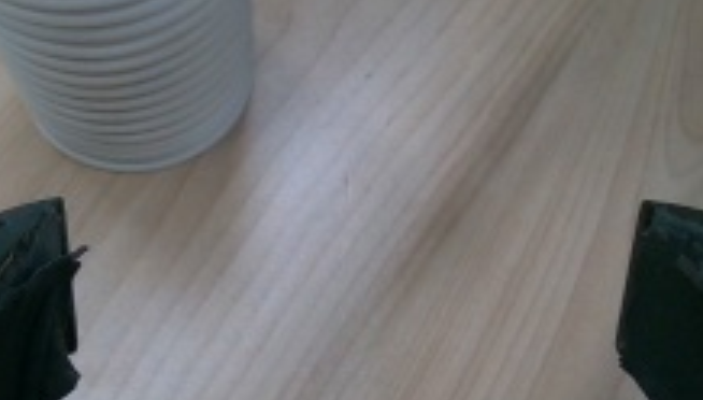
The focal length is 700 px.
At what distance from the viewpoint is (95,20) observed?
0.482ft

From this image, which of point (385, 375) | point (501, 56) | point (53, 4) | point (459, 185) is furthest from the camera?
point (501, 56)

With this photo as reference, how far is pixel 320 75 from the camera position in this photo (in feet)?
0.741

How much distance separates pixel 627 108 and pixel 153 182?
0.149 metres

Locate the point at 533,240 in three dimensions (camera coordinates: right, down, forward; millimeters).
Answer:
(51, 12, 207)

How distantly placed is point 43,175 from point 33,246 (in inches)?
5.09

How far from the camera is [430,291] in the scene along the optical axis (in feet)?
0.644

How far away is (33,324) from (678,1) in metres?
0.244

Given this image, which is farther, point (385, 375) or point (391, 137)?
point (391, 137)

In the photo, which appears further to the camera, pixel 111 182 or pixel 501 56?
pixel 501 56

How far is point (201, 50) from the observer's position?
0.173m

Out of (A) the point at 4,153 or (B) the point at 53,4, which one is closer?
(B) the point at 53,4

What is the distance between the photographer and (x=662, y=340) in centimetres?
9.2

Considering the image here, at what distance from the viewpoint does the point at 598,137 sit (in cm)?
22.5

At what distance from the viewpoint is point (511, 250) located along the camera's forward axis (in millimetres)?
205

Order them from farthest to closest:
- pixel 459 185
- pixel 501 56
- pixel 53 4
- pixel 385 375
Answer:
pixel 501 56 > pixel 459 185 > pixel 385 375 > pixel 53 4

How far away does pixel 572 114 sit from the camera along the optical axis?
22.8cm

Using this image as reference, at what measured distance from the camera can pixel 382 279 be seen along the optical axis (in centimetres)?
19.6

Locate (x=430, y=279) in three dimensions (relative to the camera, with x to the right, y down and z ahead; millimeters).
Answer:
(21, 22, 198)

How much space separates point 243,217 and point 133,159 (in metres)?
0.036

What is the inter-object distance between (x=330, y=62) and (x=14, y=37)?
102 mm

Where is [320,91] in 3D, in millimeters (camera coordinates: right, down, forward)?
(-10, -34, 223)
